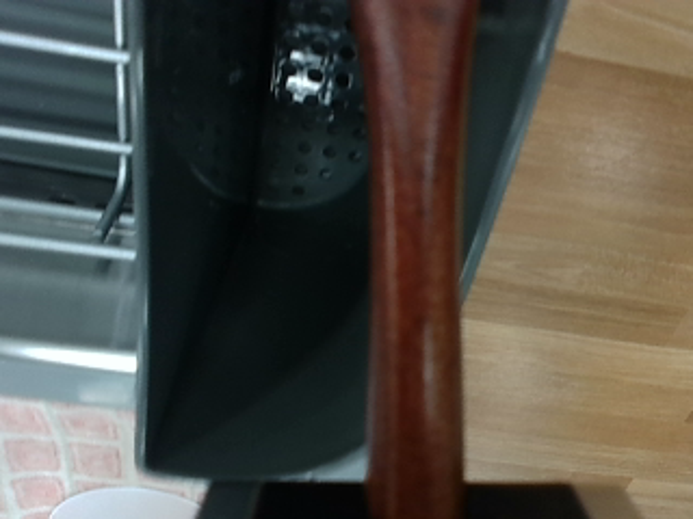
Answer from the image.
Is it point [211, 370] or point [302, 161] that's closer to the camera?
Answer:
point [211, 370]
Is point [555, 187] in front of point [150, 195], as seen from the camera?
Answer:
no
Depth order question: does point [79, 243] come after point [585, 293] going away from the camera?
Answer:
no
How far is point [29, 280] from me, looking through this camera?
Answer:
about 18.8 cm
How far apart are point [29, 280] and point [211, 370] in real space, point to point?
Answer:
about 6.3 cm
